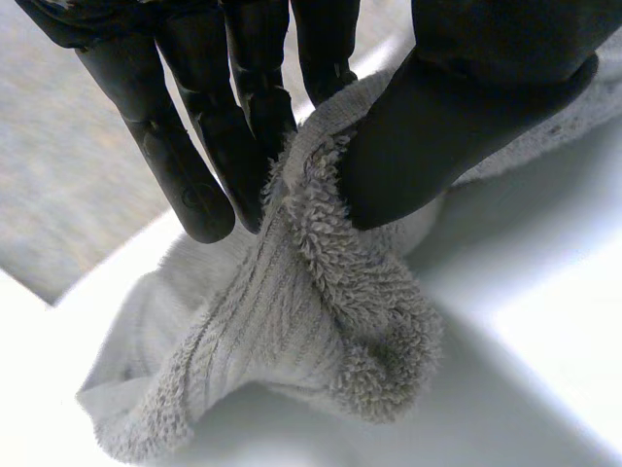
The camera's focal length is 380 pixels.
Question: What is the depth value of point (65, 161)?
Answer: 58.4 cm

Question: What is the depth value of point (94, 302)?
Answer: 48.9 cm

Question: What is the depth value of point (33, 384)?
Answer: 39.5 cm

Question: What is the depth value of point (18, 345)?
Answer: 48.8 cm

